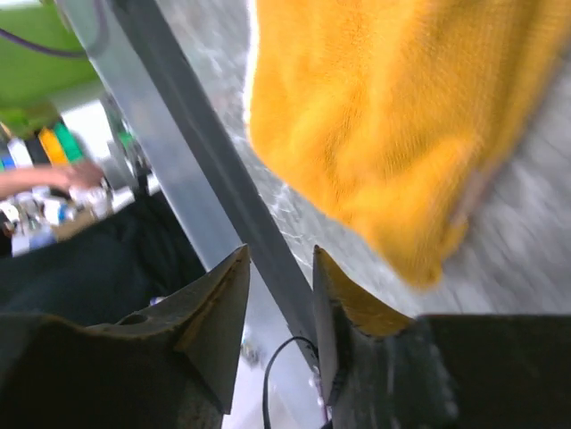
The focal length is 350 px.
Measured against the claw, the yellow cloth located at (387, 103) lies right.
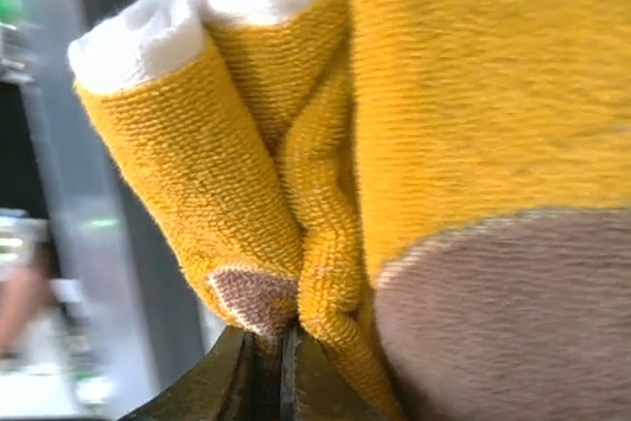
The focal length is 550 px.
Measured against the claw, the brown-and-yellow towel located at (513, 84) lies right.
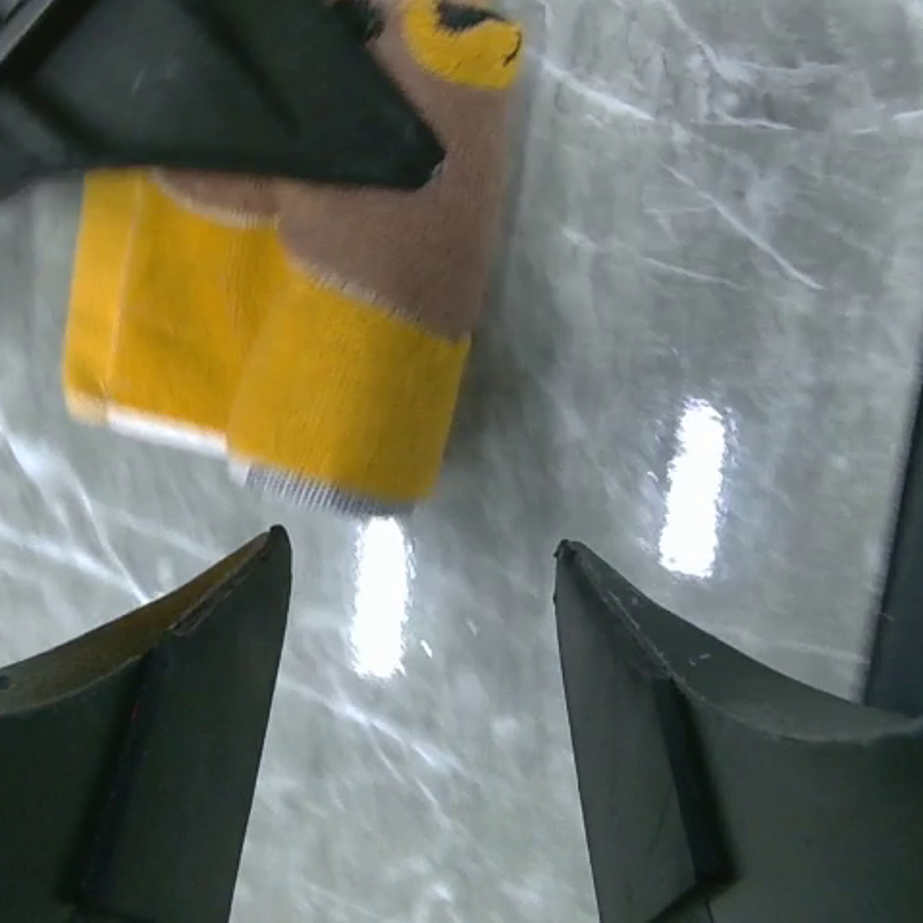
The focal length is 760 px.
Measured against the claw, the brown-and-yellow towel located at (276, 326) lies left.
